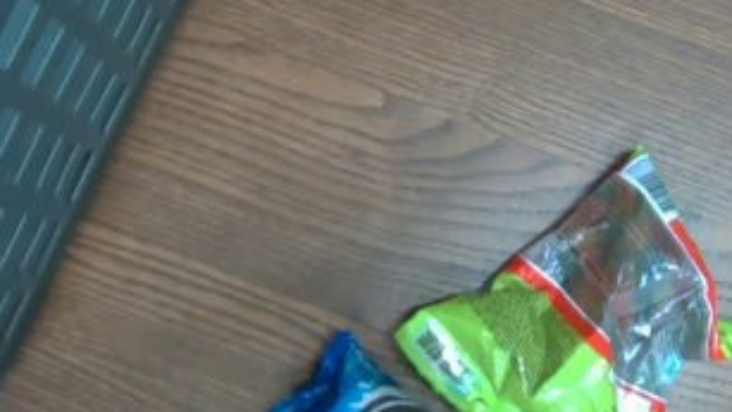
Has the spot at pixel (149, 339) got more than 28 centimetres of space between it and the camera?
Yes
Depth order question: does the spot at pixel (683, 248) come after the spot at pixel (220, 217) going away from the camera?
No
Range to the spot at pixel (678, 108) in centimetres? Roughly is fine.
42 centimetres
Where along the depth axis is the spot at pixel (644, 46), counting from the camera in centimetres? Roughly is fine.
43 centimetres
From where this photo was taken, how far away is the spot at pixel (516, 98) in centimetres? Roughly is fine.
43 centimetres
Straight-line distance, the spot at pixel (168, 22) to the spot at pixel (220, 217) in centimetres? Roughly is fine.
10 centimetres
